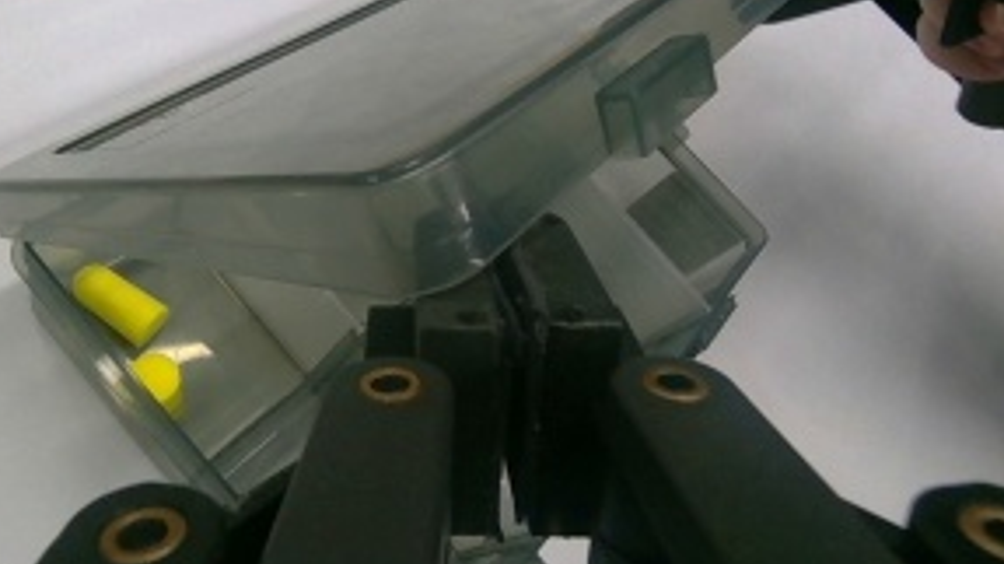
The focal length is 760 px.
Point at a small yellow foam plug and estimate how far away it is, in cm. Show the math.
Pixel: (124, 306)
Opposite edges: (75, 274), (156, 329)
Span in the image = sqrt((156 - 75)^2 + (329 - 274)^2) = 98 px
Real span ≈ 2.6 cm
Distance = focal length * real span / span in the image = 760 * 2.6 / 98 = 20.2 cm
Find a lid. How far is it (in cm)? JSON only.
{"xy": [358, 162], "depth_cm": 8.9}
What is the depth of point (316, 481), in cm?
6.2
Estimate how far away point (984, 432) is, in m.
0.325
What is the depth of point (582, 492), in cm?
8.3
